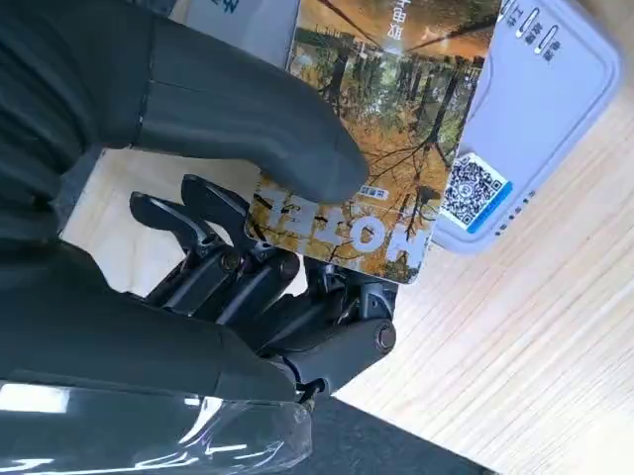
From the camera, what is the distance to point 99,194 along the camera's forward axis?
17.9 cm

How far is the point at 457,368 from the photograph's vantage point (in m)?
0.209

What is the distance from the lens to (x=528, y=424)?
226 mm

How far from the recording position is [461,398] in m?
0.218

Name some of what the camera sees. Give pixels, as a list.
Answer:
- pale grey rounded card reader [541,99]

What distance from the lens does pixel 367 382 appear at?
0.700 ft

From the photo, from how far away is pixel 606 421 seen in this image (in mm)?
225

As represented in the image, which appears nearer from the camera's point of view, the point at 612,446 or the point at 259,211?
the point at 259,211

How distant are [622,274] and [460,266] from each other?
77 millimetres

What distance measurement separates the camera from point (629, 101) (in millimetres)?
150

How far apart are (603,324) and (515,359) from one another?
46mm

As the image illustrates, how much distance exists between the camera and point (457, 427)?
8.91 inches

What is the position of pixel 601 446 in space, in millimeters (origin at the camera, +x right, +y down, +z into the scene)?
(168, 124, 235)

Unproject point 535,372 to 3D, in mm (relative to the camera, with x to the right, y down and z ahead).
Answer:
(113, 70, 210)

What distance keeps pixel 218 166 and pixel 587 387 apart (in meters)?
0.216

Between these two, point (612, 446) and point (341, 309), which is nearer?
point (341, 309)

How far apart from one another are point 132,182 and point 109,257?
36mm
